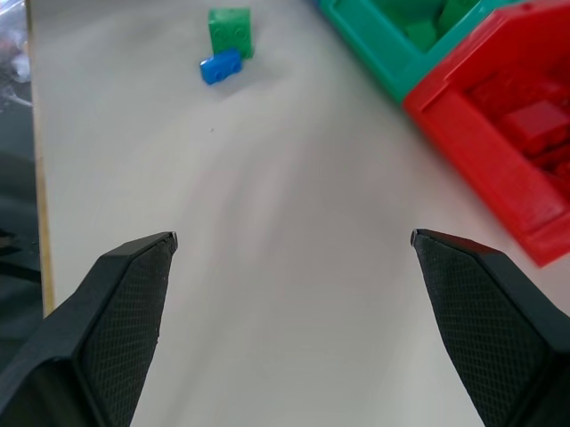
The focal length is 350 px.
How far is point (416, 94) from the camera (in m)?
0.21
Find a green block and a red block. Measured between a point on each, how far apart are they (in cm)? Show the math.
Green block: at (230, 24), depth ≈ 25.2 cm
Red block: at (531, 204), depth ≈ 18.1 cm
Offset across the image ≈ 21.2 cm
Depth offset = 25.2 - 18.1 = 7.1 cm
Distance = √(offset across the image² + depth offset²) = √(21.2² + 7.1²) = 22.4 cm
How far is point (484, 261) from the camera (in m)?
0.07
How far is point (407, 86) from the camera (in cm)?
21.7
